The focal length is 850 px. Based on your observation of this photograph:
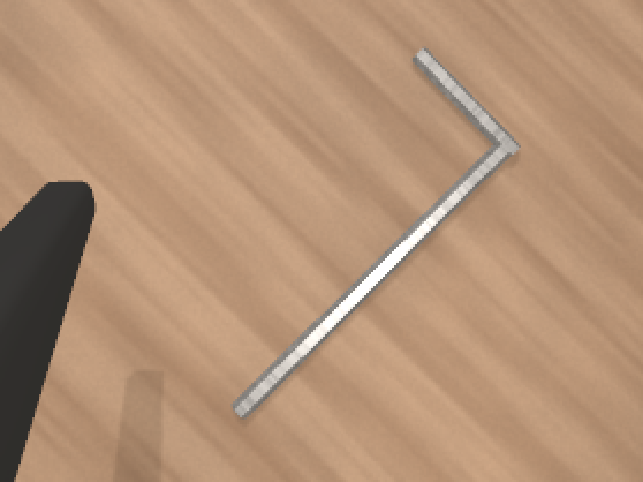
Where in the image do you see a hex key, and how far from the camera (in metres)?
(402,245), 0.156 metres

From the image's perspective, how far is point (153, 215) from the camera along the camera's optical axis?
0.159 m

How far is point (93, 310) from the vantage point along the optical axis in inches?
6.26

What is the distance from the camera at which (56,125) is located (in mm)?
158

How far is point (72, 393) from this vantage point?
159 millimetres

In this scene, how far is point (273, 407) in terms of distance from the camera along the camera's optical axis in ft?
0.524

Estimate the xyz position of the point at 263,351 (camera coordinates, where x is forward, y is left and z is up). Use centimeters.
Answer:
(15.9, 1.0, -2.0)

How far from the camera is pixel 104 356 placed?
0.159 m

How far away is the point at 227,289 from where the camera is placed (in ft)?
0.522

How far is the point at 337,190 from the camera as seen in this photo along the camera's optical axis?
159mm
